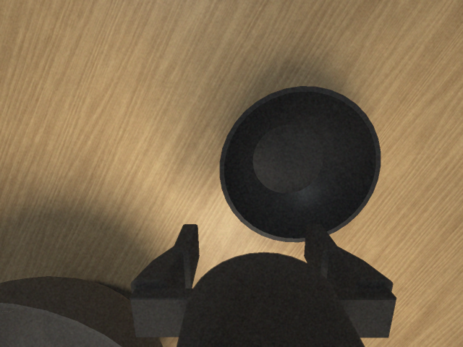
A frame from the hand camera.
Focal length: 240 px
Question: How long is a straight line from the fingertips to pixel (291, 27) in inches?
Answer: 6 inches

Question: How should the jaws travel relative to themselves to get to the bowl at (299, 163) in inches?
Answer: 2 inches right, 2 inches up and 2 inches forward

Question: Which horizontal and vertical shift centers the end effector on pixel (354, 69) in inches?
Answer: 3 inches right and 4 inches up

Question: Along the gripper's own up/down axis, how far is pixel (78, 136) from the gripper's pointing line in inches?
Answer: 2 inches up

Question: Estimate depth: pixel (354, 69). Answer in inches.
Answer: 7 inches

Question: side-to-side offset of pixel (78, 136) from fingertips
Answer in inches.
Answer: 5 inches left

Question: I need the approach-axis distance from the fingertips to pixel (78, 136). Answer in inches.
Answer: 2 inches

